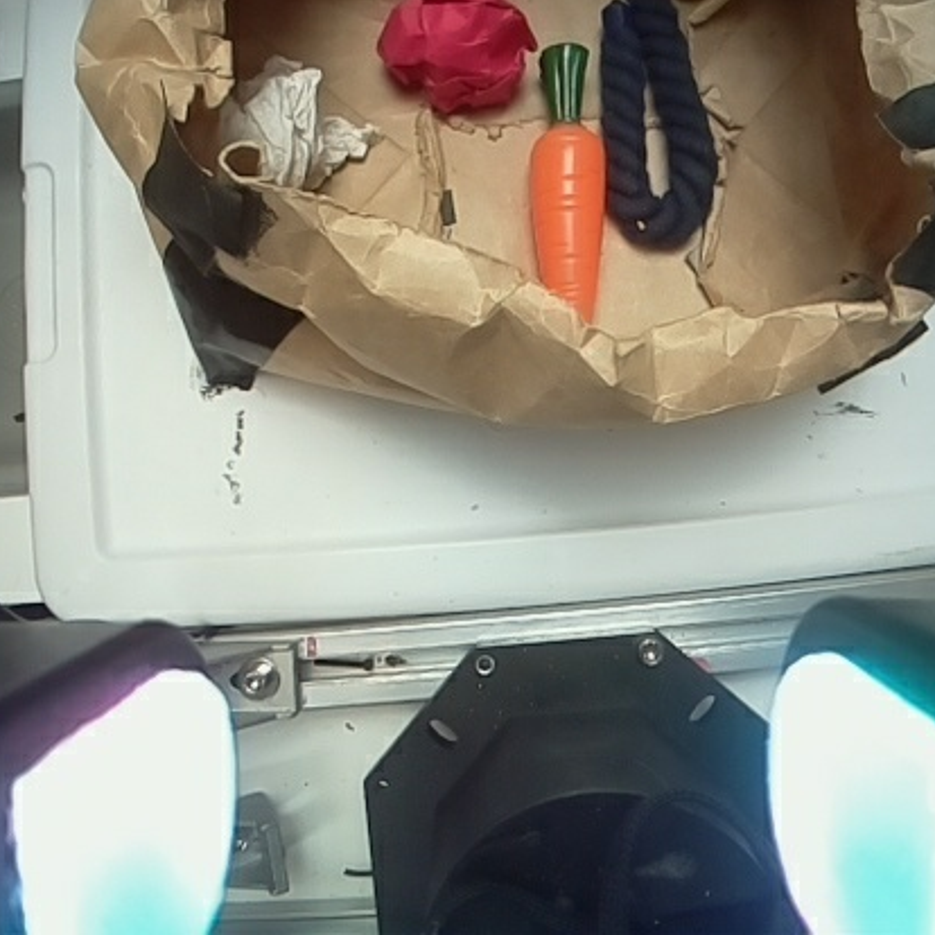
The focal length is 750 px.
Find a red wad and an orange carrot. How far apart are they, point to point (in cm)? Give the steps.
Red wad: pixel (457, 28), depth ≈ 25.8 cm
Orange carrot: pixel (568, 213), depth ≈ 27.5 cm
Difference in the image plane ≈ 7.4 cm
Depth difference = 27.5 - 25.8 = 1.7 cm
Total distance = √(difference in the image plane² + depth difference²) = √(7.4² + 1.7²) = 7.6 cm
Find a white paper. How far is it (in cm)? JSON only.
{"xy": [292, 127], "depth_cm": 25.7}
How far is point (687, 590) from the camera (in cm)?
28.0
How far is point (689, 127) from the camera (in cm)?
27.7
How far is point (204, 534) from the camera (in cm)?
28.7
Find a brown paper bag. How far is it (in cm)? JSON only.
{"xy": [468, 317], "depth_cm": 17.8}
